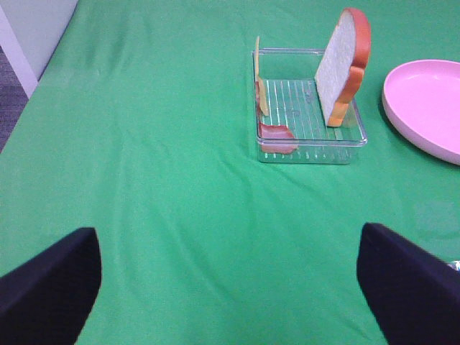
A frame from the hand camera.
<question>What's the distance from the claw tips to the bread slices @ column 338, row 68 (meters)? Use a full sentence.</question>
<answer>Distance from the claw tips to the bread slices @ column 338, row 68 is estimated at 0.409 m.</answer>
